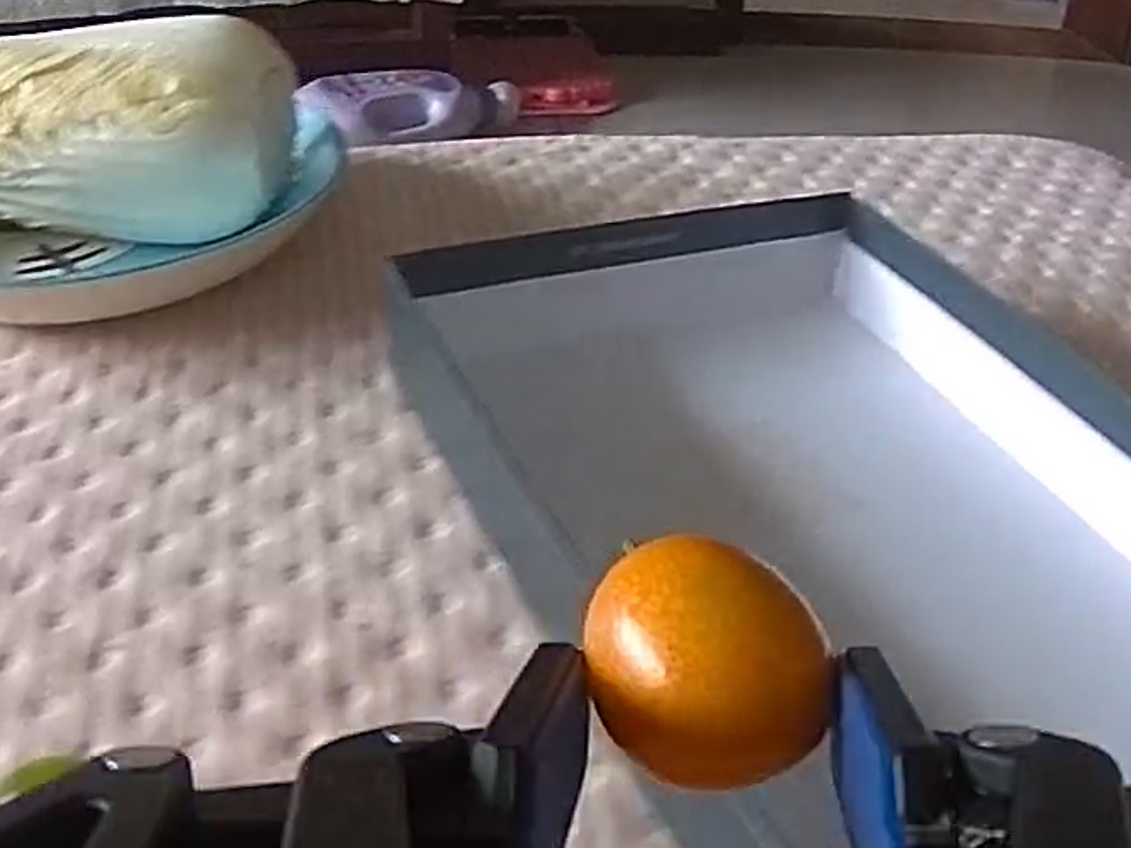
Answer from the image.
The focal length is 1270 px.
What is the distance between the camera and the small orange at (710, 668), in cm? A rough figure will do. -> 15 cm.
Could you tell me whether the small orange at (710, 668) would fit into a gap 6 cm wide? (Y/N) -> Y
